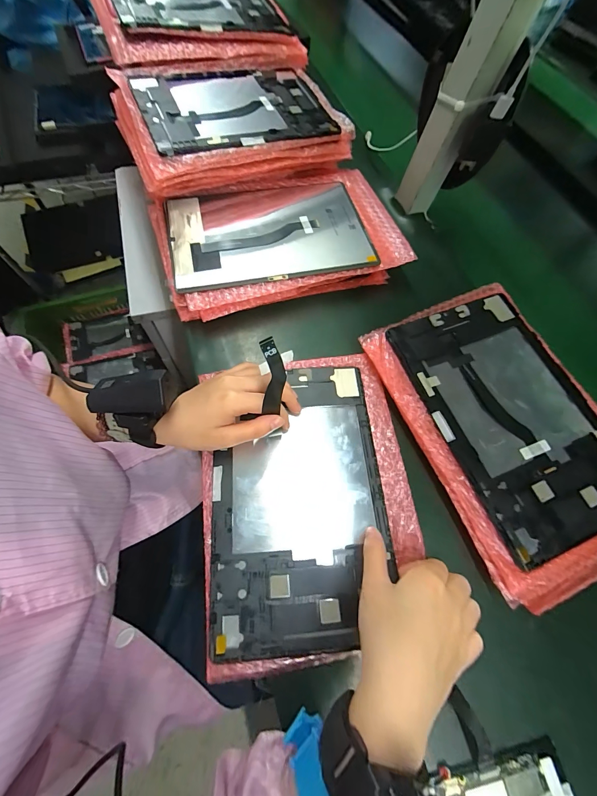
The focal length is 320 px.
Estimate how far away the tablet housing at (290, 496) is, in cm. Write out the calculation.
Edges: (301, 369), (301, 657)
True span: about 28.0 cm
Apparent span = 657 - 369 = 288 px
Distance from the camera = focal length * true span / apparent span = 320 * 28.0 / 288 = 31.1 cm
